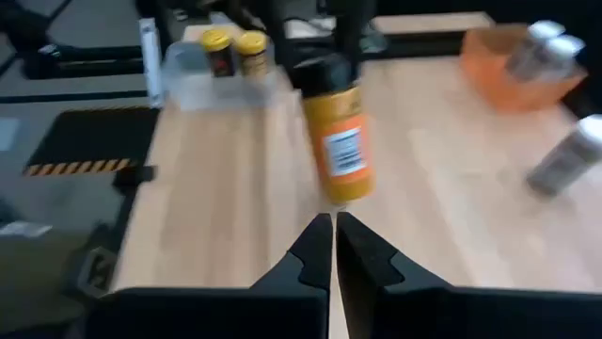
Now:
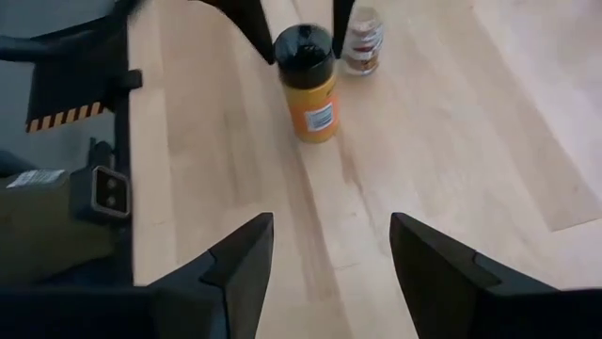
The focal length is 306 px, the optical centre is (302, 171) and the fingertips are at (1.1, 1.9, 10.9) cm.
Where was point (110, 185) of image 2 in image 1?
[99, 267]
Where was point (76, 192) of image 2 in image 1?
[70, 266]
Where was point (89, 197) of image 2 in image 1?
[79, 273]
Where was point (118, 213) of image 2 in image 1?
[98, 292]
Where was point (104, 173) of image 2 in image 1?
[99, 255]
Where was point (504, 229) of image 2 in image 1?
out of view
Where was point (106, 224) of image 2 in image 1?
[82, 301]
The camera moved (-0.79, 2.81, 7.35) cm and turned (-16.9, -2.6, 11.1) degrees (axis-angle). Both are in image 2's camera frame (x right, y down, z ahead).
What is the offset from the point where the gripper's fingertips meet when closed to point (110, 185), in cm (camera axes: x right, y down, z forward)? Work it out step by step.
Match in image 1: (99, 267)
Lens distortion: small
Without the rotation = (99, 267) rotated by (16.9, 2.6, -11.1) degrees = (142, 205)
Parallax in x = 142 - 110 = 32 px
Pixels from centre = 142 - 302 = -160 px
Depth = (focal length * move right - pixels from centre * move ahead) / parallax = (306 * (-0.79) - (-160) * 7.35) / 32 = (-241.74 - (-1176)) / 32 = 934.26 / 32 = 29.2 cm
Right of the camera: about -18.5 cm
Down from the camera: about 1.4 cm
Offset = (right, down, depth) - fingertips = (-18.5, 1.4, 29.2) - (1.1, 1.9, 10.9) = (-19.6, -0.5, 18.3) cm
Between the fingers? no
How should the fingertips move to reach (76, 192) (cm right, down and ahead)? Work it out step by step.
Match in image 1: (70, 266)
Lens distortion: small
Without the rotation = (70, 266) rotated by (16.9, 2.6, -11.1) degrees = (117, 209)
Parallax in x = 117 - 76 = 41 px
Pixels from centre = 117 - 302 = -185 px
Depth = (focal length * move right - pixels from centre * move ahead) / parallax = (306 * (-0.79) - (-185) * 7.35) / 41 = (-241.74 - (-1359.75)) / 41 = 1118.01 / 41 = 27.3 cm
Right of the camera: about -20.5 cm
Down from the camera: about 1.9 cm
Offset = (right, down, depth) - fingertips = (-20.5, 1.9, 27.3) - (1.1, 1.9, 10.9) = (-21.6, 0.0, 16.4) cm
Between the fingers? no
